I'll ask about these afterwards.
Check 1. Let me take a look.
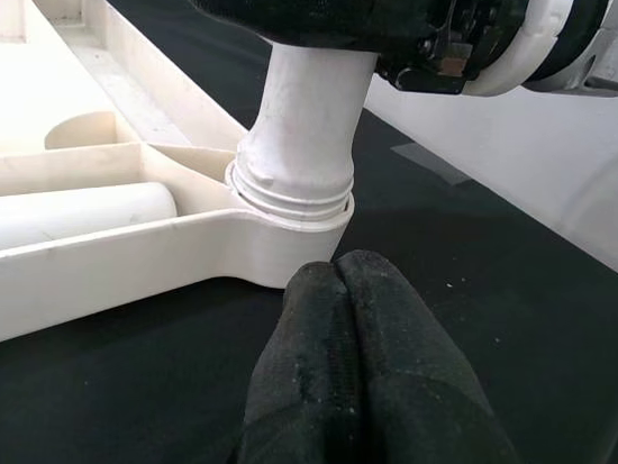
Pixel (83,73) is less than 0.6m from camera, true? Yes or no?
Yes
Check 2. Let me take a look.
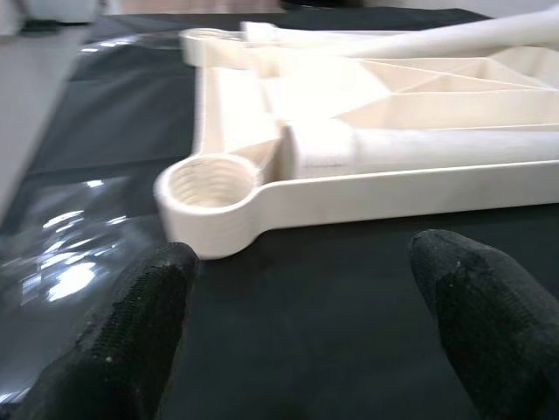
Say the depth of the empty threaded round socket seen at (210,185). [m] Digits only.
0.206
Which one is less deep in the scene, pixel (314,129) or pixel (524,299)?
pixel (524,299)
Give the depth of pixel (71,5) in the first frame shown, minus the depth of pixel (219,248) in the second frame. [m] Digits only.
0.138
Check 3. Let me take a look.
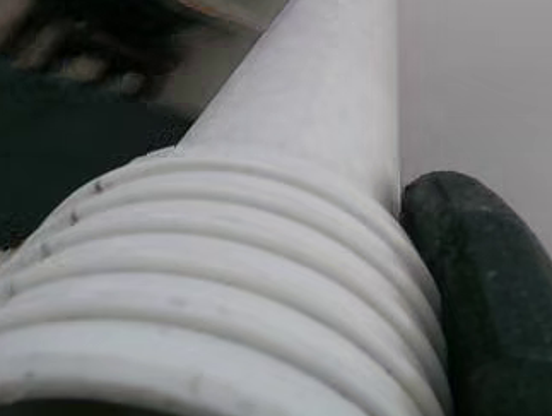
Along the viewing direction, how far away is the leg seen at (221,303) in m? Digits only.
0.074
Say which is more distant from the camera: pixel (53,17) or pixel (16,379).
pixel (53,17)
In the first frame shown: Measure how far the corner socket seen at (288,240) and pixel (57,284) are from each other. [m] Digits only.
0.083
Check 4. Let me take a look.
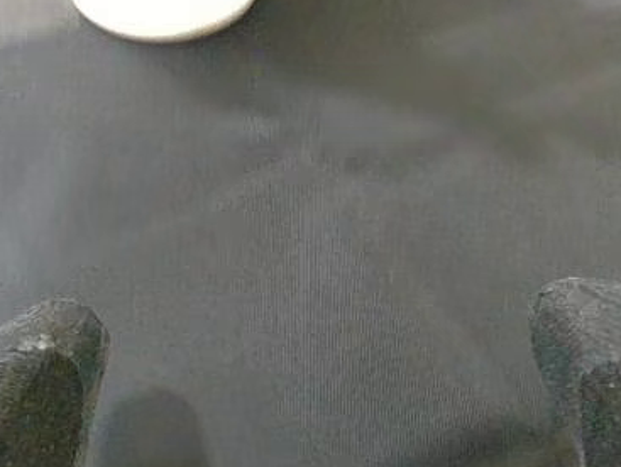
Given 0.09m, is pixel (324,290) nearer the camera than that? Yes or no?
No
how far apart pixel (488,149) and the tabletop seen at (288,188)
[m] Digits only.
0.053
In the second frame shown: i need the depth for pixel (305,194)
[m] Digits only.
0.205
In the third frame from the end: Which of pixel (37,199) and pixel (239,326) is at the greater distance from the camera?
pixel (37,199)
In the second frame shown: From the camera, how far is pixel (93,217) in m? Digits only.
0.232
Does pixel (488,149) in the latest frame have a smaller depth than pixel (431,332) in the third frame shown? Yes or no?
No
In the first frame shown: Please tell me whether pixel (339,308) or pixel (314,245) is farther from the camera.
pixel (314,245)
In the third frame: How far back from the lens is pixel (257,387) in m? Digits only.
0.068
